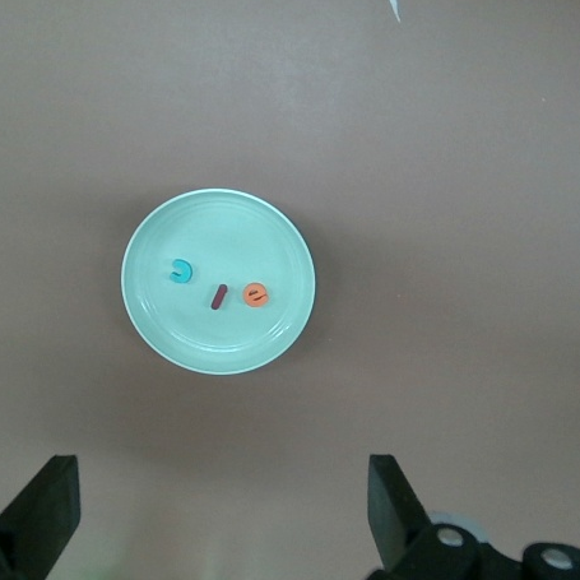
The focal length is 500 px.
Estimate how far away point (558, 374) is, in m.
0.55
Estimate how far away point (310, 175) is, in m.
0.50
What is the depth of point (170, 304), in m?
0.53
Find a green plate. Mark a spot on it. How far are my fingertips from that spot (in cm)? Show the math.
Where the fingertips would meet: pixel (225, 466), depth: about 16.4 cm
Green plate: pixel (218, 351), depth: about 53.7 cm
Ahead = object depth - fingertip depth = 53.7 - 16.4 = 37.3 cm
Right of the fingertips: about -3.1 cm
Down from the fingertips: about 1.5 cm
Straight-line distance = sqrt(ahead^2 + right^2 + down^2) = sqrt(37.3^2 + (-3.1)^2 + 1.5^2) = 37.5 cm
